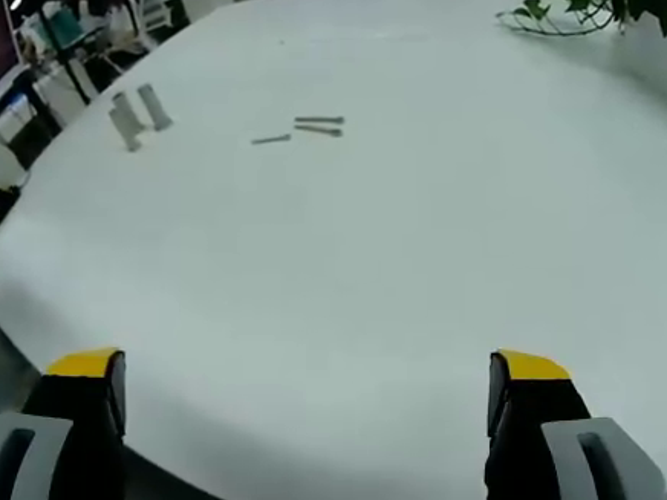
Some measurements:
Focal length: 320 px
Question: Find the depth of pixel (245, 396).
Answer: 16.8 centimeters

Question: Of the two, pixel (386, 332) and pixel (181, 219), which one is farther back?
Answer: pixel (181, 219)

Question: I'd like the distance from the camera to pixel (308, 412).
Answer: 16.0 centimeters

Question: Camera distance of pixel (201, 355)?
Answer: 18.6 centimeters

Question: Q: distance between pixel (201, 355) and pixel (240, 283)?
Answer: 5.6 centimeters

Question: I want to know how far pixel (45, 178) is from the camera.
Answer: 37.3 centimeters

Question: how far is it pixel (386, 332) to pixel (308, 412)
Answer: 6.2 centimeters

Question: Camera distance of pixel (240, 283)?
Answer: 21.3 centimeters

